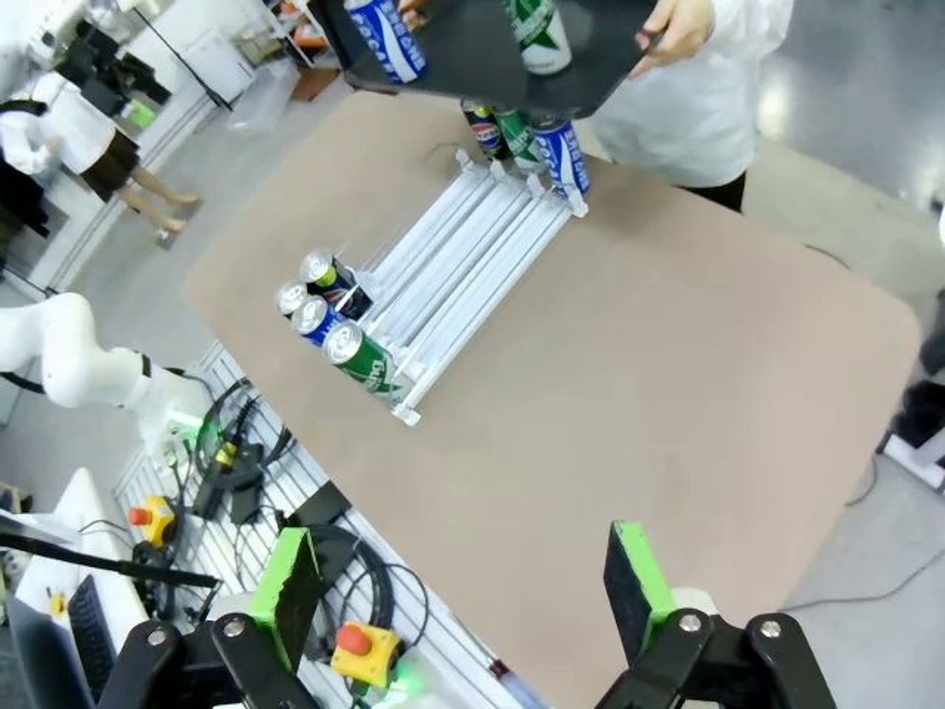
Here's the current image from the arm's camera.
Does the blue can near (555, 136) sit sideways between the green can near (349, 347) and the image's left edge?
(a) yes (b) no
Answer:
b
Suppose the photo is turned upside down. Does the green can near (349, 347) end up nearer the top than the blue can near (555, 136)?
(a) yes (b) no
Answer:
a
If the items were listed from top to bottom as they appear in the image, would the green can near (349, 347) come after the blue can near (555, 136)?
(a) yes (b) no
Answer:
a
